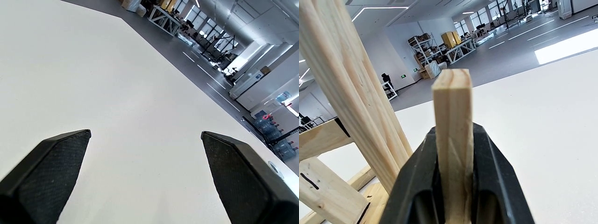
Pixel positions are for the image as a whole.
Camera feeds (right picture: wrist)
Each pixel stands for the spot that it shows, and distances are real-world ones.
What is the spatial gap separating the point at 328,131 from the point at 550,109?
0.275 m

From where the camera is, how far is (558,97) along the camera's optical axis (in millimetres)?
236

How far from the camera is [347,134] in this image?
0.381 feet

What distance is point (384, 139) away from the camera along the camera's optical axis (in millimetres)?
114

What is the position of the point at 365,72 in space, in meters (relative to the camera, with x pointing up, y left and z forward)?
(0.035, 0.067, 0.107)

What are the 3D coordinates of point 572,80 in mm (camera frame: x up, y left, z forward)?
(69, -212, 253)

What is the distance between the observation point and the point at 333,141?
0.394 feet

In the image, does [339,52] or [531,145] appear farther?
[531,145]

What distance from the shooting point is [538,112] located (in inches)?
9.00

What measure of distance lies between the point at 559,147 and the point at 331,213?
27.7 centimetres

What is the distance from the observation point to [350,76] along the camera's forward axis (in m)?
0.095

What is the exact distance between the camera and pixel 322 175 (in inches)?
6.41

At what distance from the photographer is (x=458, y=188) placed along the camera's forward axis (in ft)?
0.201

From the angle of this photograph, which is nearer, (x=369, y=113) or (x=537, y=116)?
(x=369, y=113)

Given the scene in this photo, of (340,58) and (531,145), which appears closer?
(340,58)

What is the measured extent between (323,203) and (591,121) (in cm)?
32.9

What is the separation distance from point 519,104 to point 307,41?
0.282 metres
